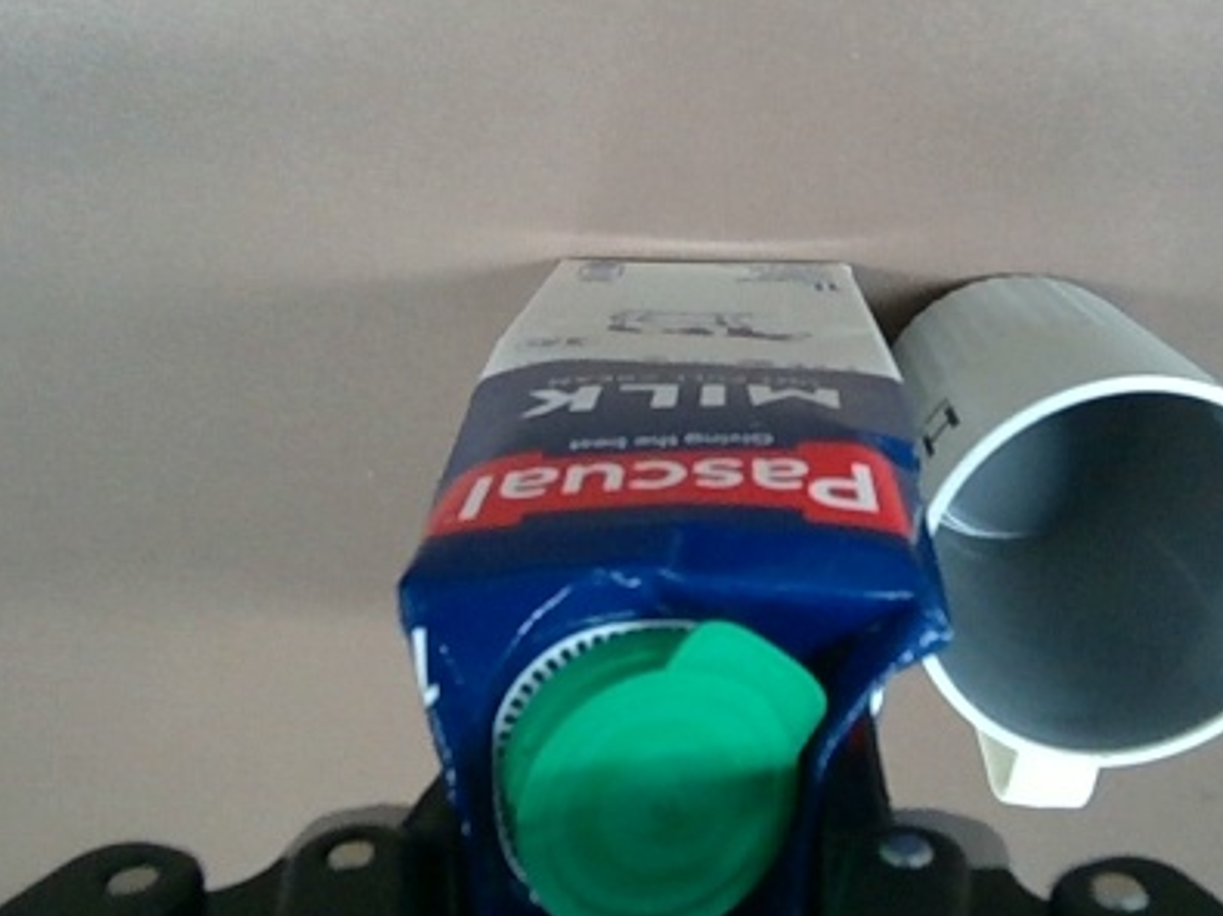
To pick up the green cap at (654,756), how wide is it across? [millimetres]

33

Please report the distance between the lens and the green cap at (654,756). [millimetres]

115

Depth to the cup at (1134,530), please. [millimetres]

300

